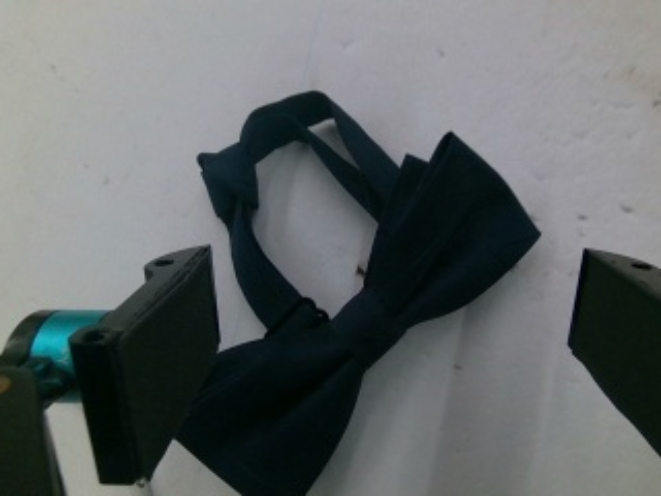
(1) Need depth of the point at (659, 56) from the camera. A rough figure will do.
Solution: Roughly 15 cm from the viewpoint.
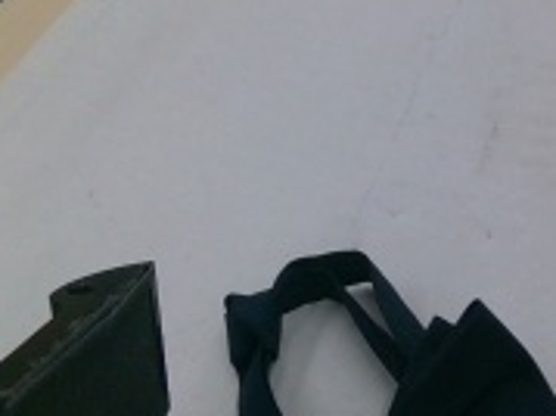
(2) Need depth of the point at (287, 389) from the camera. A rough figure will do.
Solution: Roughly 22 cm from the viewpoint.
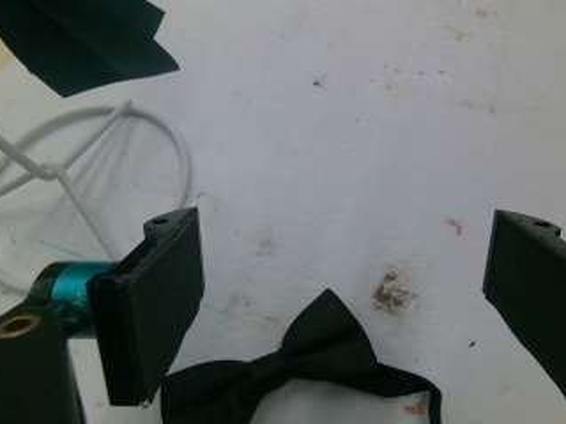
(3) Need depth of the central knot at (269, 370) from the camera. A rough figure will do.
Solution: Roughly 18 cm from the viewpoint.
